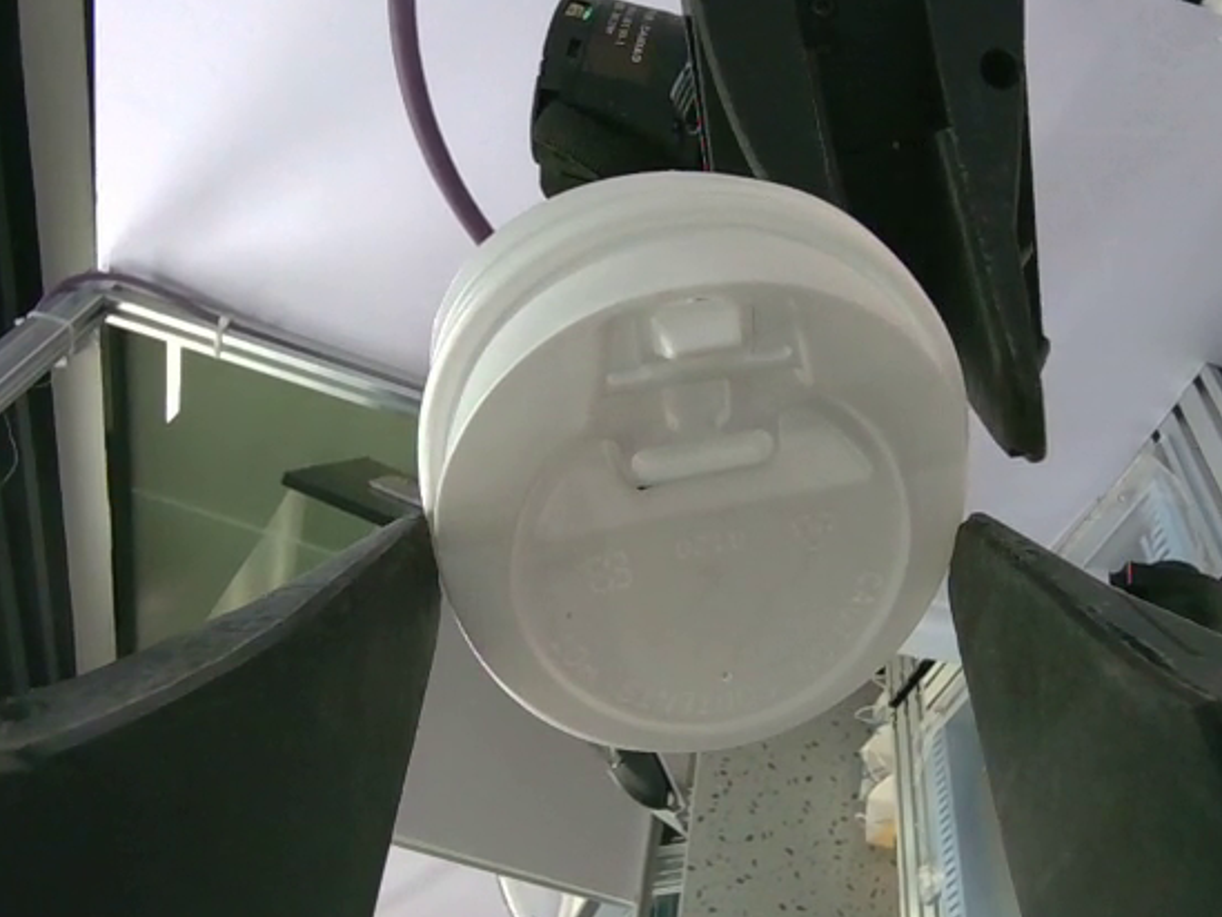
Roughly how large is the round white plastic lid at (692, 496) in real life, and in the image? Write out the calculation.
Physical size ≈ 8.6 cm
Edges: (692, 174), (692, 748)
Size in the image = 748 - 174 = 574 px
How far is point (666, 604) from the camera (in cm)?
14.0
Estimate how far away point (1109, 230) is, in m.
0.735
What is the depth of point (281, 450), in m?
3.176
